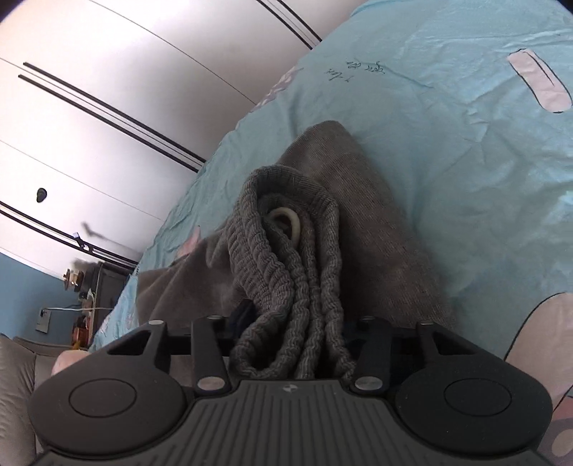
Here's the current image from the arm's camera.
For this image, determine the depth of the light blue bed sheet seen at <448, 118>. (Unit: millimeters) Format: JSON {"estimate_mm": 173}
How much distance separates the camera from the grey knit pants seen at <362, 222> (millimeters)? Format: JSON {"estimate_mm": 168}
Can you estimate how far the light blue bed sheet seen at <448, 118> is from the grey knit pants seen at <362, 222> (millimeters)? Format: JSON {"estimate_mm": 120}
How far back from the lens is the bunched ribbed waistband seen at <287, 258> (millimeters)? Format: JSON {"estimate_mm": 135}
quick q: the spot at pixel <229, 22> farther from cam than the spot at pixel <147, 122>? Format: JSON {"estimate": false}
If I drew a straight line from the spot at pixel <374, 245> to the bunched ribbed waistband seen at <287, 258>, how long would it be (millimeters)? Format: JSON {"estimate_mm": 59}
